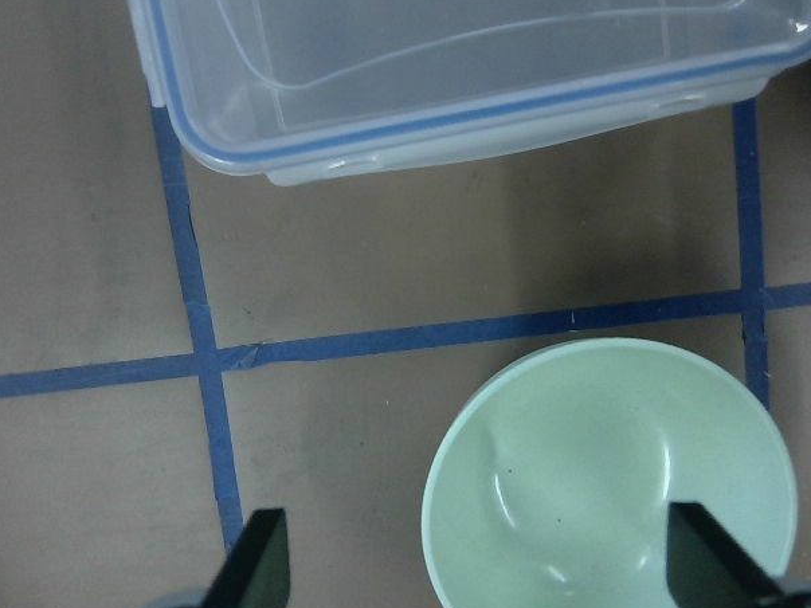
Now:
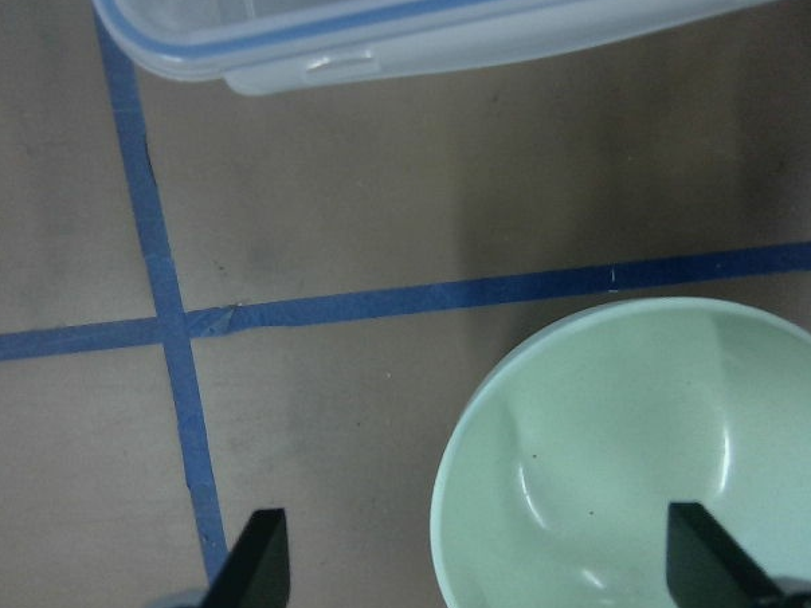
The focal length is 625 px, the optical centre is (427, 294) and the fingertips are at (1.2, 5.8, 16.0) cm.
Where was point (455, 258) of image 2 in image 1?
[442, 304]
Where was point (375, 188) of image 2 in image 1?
[376, 247]
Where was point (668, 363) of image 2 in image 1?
[619, 391]
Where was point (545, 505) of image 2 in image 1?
[519, 513]
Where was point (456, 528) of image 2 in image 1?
[443, 531]
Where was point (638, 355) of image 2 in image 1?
[594, 384]
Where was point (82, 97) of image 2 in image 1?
[138, 174]
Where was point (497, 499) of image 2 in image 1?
[478, 507]
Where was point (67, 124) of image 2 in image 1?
[125, 195]
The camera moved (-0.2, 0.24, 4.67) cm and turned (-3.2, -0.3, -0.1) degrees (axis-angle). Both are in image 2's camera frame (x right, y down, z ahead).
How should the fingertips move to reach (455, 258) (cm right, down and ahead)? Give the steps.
Same point in image 1: (442, 304)
Lens distortion: small, but the point shifts too little to triangulate reliably
Estimated depth ≈ 22.2 cm
Right of the camera = (x - centre x) × depth / focal length = (455 - 427) × 22.2 / 625 = 1.0 cm
Down from the camera = (y - centre y) × depth / focal length = (258 - 294) × 22.2 / 625 = -1.3 cm
From the fingertips = (right, down, depth) - fingertips = (1.0, -1.3, 22.2) - (1.2, 5.8, 16.0) = (-0.2, -7.1, 6.2) cm
Is that point where the fingertips would close? no
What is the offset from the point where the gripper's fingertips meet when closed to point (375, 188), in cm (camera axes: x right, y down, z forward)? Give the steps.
Same point in image 1: (376, 247)
Lens distortion: small
Corrected for the turn = (376, 247) rotated by (3.2, 0.3, 0.1) degrees = (379, 212)
Parallax in y = 212 - 188 = 24 px
Pixels from centre = 212 - 294 = -82 px
Depth = (focal length × move down - pixels from centre × move ahead) / parallax = (625 × 0.24 - (-82) × 4.67) / 24 = (150 - (-382.94)) / 24 = 532.94 / 24 = 22.2 cm
Right of the camera = (x - centre x) × depth / focal length = (375 - 427) × 22.2 / 625 = -1.8 cm
Down from the camera = (y - centre y) × depth / focal length = (188 - 294) × 22.2 / 625 = -3.8 cm
From the fingertips = (right, down, depth) - fingertips = (-1.8, -3.8, 22.2) - (1.2, 5.8, 16.0) = (-3.0, -9.6, 6.2) cm
Is that point where the fingertips would close? no
